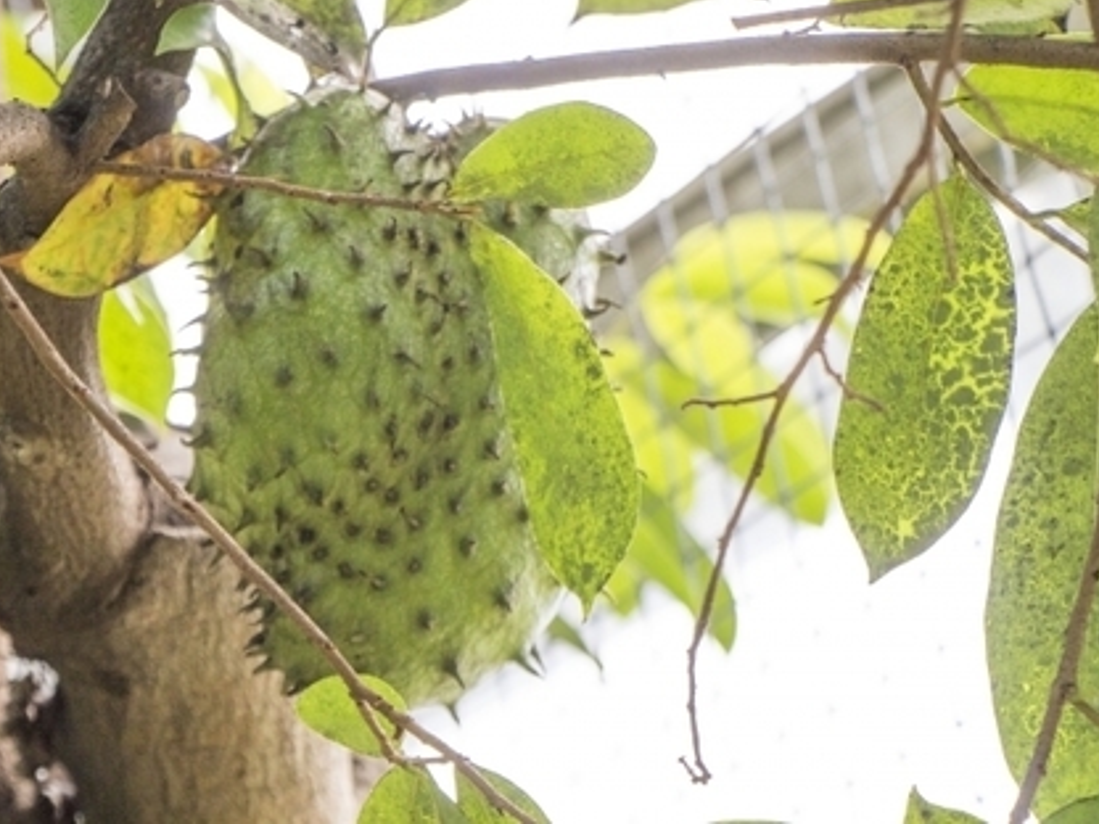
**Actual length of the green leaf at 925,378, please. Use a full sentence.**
The estimate for the length of the green leaf at 925,378 is 4.5 inches.

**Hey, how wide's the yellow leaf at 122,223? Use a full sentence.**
The physical width of the yellow leaf at 122,223 comes out to 1.3 inches.

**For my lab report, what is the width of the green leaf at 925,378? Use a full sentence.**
The physical width of the green leaf at 925,378 comes out to 1.8 inches.

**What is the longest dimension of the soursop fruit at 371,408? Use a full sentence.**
In the real world, the longest dimension of the soursop fruit at 371,408 is about 7.9 inches.

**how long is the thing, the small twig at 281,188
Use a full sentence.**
In real life, the small twig at 281,188 is about 4.3 inches long.

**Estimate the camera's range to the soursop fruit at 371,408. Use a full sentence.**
The distance from the camera to the soursop fruit at 371,408 is 38.4 inches.

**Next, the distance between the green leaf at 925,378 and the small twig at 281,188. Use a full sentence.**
The real-world distance between the green leaf at 925,378 and the small twig at 281,188 is approximately 7.7 inches.

